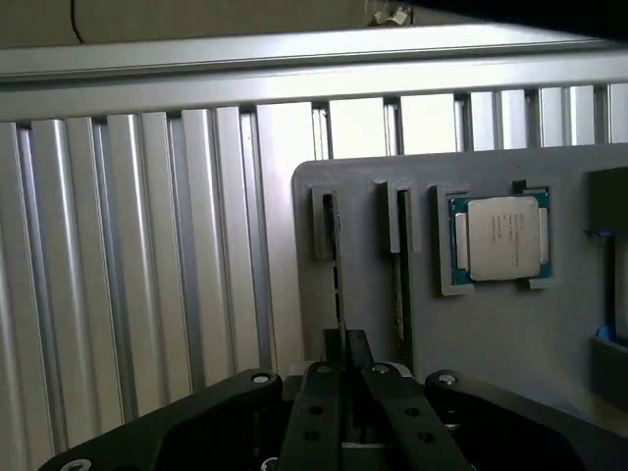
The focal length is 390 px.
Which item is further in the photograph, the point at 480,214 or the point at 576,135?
the point at 576,135

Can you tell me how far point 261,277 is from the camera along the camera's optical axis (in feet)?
0.71

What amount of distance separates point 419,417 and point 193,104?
0.19 m

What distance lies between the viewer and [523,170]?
211mm

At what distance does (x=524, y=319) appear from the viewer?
214 mm

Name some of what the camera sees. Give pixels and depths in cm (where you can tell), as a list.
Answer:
- grey holder (491, 343): 21.4 cm
- square silver processor (500, 235): 19.6 cm
- ram (340, 285)

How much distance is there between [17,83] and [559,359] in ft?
1.10

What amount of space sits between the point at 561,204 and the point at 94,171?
0.844ft

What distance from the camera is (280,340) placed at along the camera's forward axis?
214mm

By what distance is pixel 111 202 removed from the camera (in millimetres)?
211

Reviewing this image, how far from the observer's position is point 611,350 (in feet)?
0.66

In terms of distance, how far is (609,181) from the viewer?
0.638ft

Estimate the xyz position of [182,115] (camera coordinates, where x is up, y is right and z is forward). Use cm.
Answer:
(6.9, -7.2, 21.2)

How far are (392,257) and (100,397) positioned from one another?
17.9 centimetres

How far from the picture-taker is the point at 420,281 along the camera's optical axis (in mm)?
210

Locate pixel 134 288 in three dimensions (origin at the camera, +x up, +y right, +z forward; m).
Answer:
(-0.027, -0.098, 0.212)
